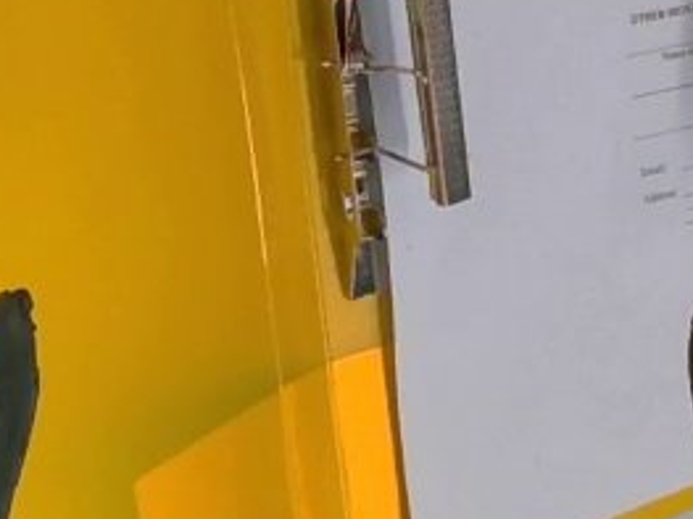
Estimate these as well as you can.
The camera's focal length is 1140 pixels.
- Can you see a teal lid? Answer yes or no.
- no
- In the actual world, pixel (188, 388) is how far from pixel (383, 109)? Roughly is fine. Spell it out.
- nine centimetres
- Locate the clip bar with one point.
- (386, 82)
